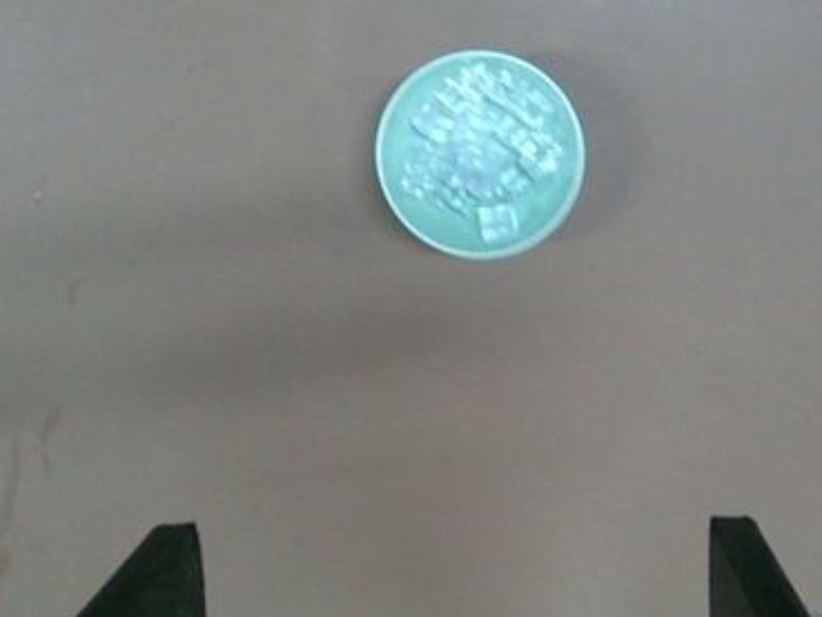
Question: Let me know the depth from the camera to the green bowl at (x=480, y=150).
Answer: approx. 577 mm

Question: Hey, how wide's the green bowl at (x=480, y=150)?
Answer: approx. 135 mm

